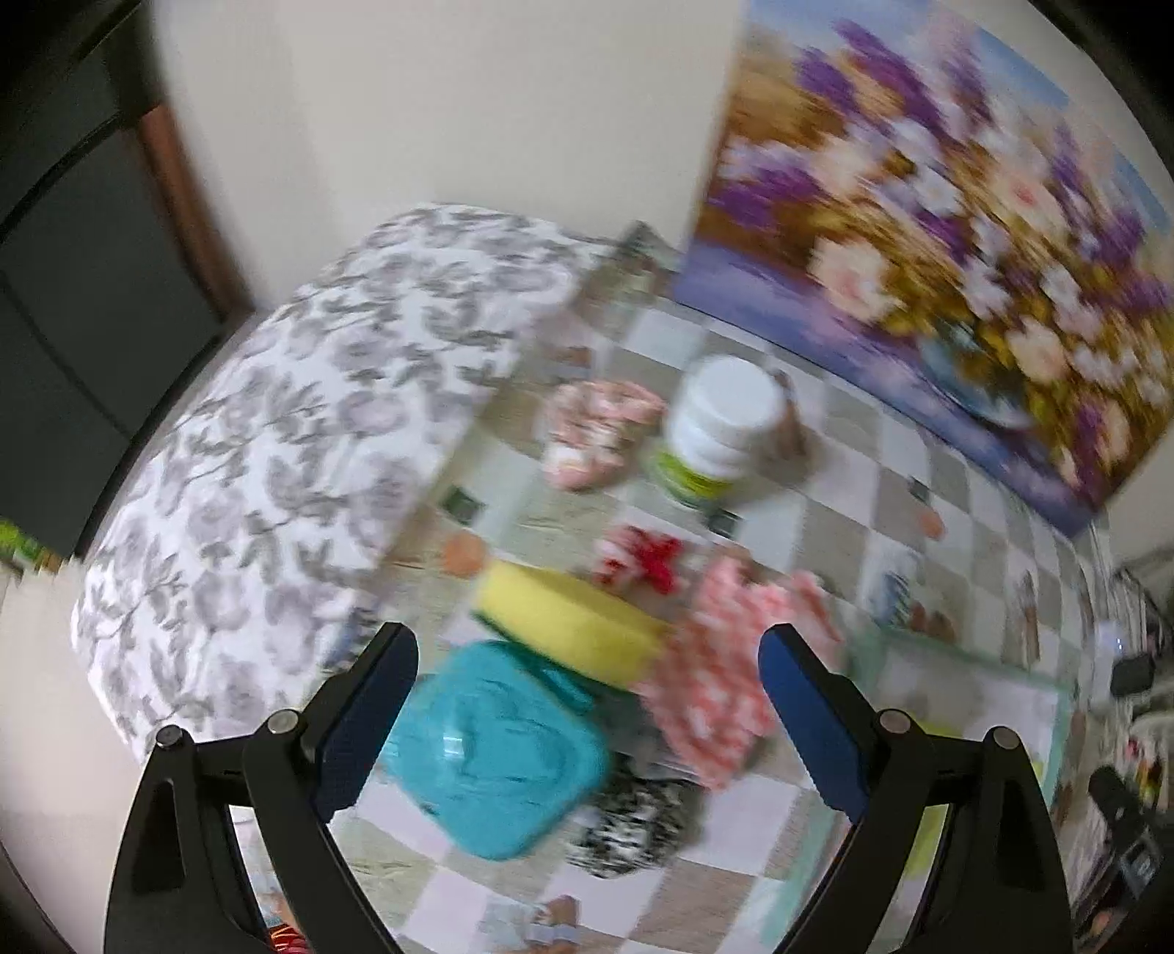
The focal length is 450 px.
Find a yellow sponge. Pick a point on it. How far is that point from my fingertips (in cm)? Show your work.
Where the fingertips would meet: pixel (584, 621), depth ~ 13.1 cm
Yellow sponge: pixel (556, 614), depth ~ 16.5 cm
Ahead = object depth - fingertip depth = 16.5 - 13.1 = 3.4 cm
Right of the fingertips ~ -1.0 cm
Down from the fingertips ~ 0.7 cm
Total distance = sqrt(ahead**2 + right**2 + down**2) = sqrt(3.4**2 + (-1.0)**2 + 0.7**2) = 3.6 cm
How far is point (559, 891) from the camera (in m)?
0.189
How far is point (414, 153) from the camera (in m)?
0.437
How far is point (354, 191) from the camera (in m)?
0.522
